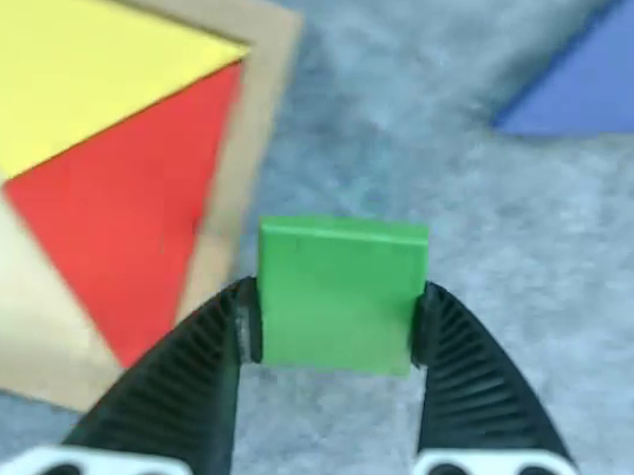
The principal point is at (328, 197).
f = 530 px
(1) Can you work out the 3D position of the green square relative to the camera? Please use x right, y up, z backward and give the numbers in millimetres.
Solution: 3, -18, -111
